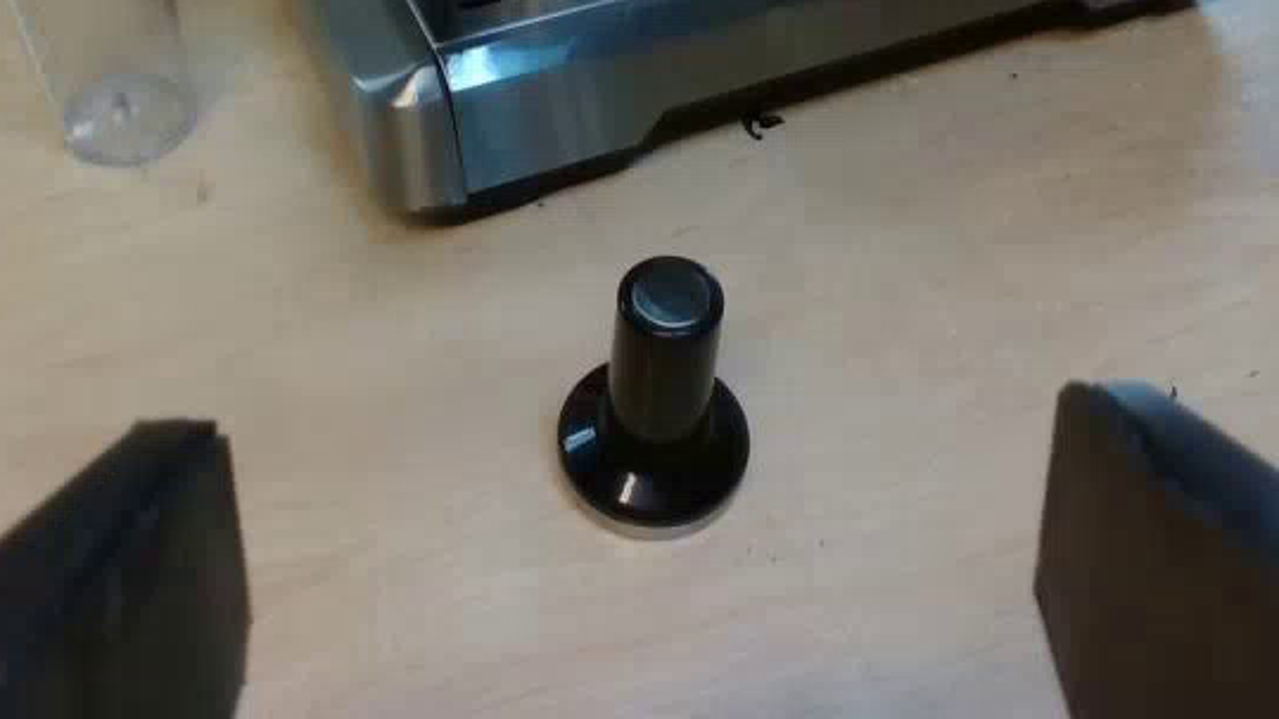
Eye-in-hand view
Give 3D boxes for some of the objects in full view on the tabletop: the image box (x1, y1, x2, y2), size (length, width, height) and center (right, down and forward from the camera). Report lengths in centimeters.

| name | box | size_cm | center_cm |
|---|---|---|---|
| black coffee tamper | [558, 256, 750, 529] | [4.7, 3.6, 7.3] | [0.5, 0.8, 34.8] |

